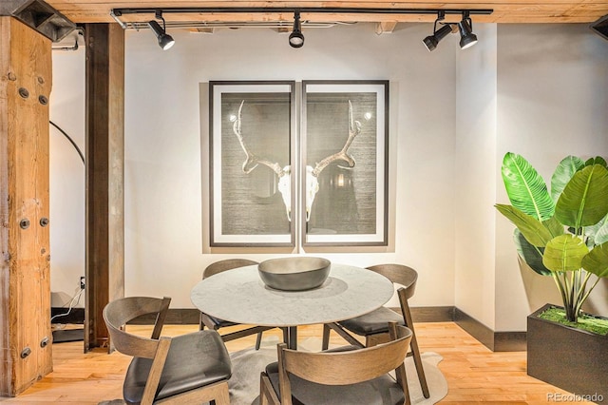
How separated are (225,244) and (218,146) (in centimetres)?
90

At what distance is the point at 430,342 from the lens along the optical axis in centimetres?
284

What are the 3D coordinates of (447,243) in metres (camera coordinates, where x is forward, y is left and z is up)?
(3.29, -1.35, -0.39)

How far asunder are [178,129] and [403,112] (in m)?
2.09

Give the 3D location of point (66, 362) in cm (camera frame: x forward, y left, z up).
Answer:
(254, 173, -117)

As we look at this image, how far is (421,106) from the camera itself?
324 cm

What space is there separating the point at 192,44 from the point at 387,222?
7.97 feet

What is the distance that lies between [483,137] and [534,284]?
1.21 meters

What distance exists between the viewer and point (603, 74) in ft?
8.68

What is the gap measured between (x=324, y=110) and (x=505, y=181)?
5.25ft

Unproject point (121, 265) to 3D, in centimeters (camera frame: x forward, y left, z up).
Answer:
(290, 152, -53)

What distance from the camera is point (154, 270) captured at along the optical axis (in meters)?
3.24

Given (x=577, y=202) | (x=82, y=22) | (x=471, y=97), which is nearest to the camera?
(x=577, y=202)

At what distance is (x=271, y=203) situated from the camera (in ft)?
10.5

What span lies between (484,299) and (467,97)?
5.63ft

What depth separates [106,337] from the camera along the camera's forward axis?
2.73m

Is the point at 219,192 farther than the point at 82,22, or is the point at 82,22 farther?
the point at 219,192

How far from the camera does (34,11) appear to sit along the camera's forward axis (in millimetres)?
2223

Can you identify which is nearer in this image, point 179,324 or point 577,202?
point 577,202

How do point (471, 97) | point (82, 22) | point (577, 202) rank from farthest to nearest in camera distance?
1. point (471, 97)
2. point (82, 22)
3. point (577, 202)

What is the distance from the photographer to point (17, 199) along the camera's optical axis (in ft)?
7.06

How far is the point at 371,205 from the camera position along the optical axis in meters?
3.22

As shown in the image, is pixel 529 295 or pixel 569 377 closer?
pixel 569 377
